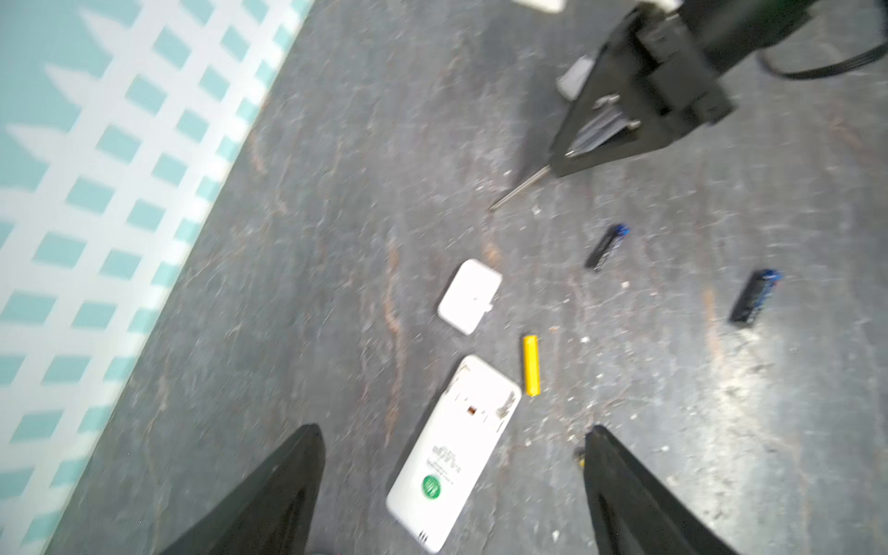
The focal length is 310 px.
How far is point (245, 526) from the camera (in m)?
0.06
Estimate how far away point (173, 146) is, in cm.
38.6
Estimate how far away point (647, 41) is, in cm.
16.1
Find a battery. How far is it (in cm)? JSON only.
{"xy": [763, 280], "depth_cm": 22.7}
